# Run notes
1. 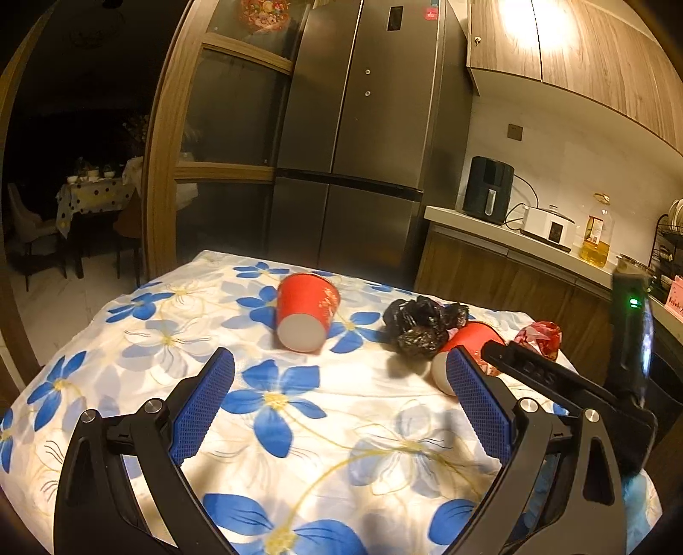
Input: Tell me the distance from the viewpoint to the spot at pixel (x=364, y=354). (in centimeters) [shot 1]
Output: 29.2
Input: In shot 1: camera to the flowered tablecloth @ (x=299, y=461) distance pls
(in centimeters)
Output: 15.0
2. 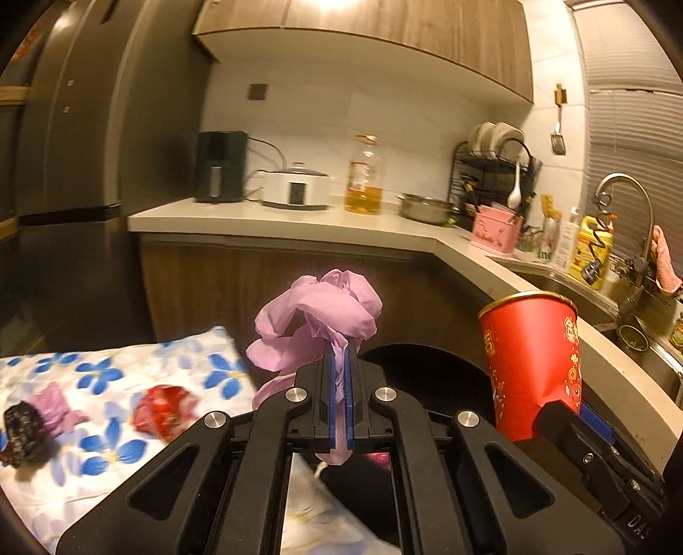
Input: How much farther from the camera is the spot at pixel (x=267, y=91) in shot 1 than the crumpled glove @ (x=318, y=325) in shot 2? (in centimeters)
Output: 93.2
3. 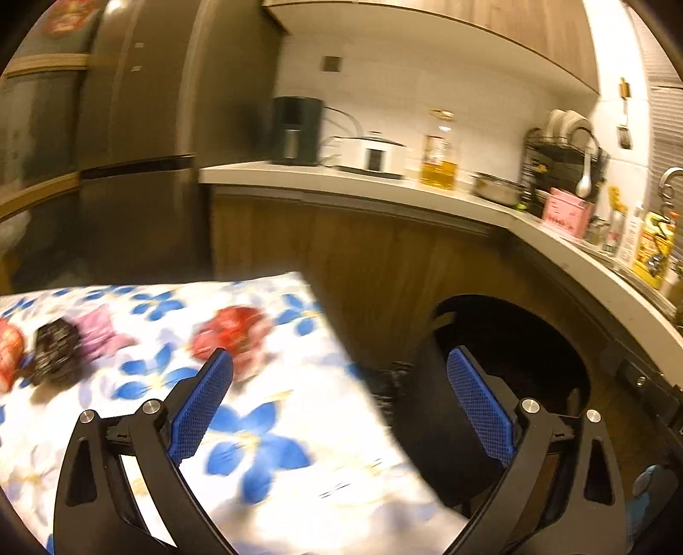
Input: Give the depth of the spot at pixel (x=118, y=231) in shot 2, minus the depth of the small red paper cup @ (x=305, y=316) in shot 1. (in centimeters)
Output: 32.3
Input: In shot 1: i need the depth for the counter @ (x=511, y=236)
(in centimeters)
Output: 76.2
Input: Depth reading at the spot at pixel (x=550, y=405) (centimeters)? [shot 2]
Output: 8.7
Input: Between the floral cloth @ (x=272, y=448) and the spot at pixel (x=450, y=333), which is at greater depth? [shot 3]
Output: spot at pixel (x=450, y=333)
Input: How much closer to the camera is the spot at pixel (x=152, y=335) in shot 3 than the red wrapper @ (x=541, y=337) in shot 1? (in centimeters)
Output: 4.2
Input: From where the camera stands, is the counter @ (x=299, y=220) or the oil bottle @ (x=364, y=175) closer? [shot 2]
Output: counter
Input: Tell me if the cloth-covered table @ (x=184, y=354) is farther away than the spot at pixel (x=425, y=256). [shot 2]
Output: No.
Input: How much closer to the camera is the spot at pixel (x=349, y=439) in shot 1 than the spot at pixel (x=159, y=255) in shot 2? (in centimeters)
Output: 52.6
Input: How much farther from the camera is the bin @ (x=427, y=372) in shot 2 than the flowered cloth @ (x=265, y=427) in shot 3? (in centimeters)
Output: 17.1
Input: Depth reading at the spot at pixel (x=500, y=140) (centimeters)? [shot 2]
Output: 84.5
